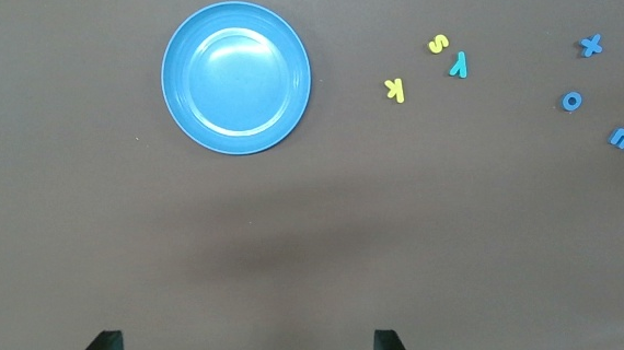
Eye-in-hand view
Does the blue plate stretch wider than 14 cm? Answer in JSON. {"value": true}
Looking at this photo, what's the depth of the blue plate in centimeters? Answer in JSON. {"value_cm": 57.1}
